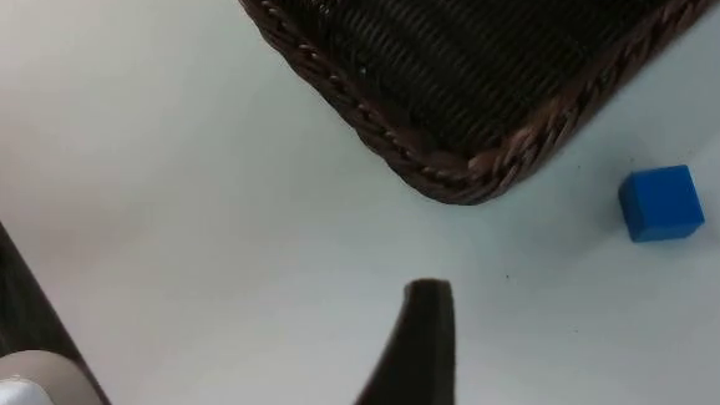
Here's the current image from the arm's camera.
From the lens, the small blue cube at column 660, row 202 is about thirty-seven centimetres away.
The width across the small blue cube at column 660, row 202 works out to four centimetres.
